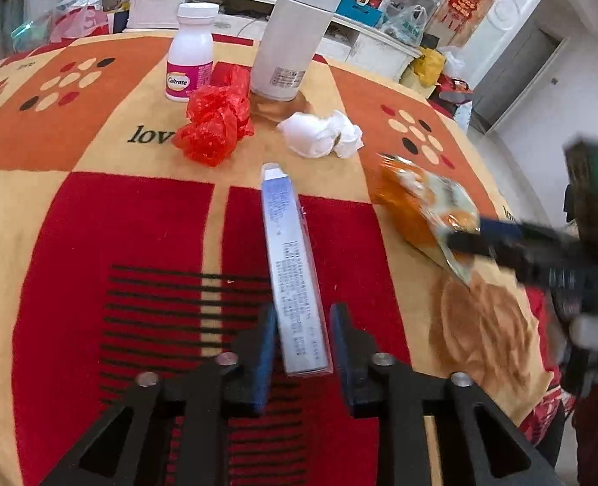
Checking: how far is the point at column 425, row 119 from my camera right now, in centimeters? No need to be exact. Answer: 42 cm.
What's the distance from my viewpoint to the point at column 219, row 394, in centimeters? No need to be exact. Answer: 6 cm.
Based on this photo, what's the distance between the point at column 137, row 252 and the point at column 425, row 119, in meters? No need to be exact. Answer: 0.50 m.
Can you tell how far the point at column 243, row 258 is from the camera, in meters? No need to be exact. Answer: 0.17 m.
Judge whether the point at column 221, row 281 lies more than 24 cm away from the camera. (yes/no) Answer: No.
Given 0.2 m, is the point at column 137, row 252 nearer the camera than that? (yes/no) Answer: Yes.
